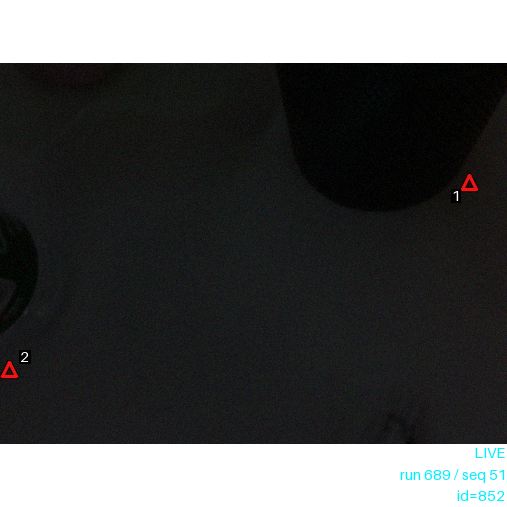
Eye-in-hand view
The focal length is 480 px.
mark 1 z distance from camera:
210 millimeters
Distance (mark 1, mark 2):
223 millimeters
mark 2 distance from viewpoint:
223 millimeters
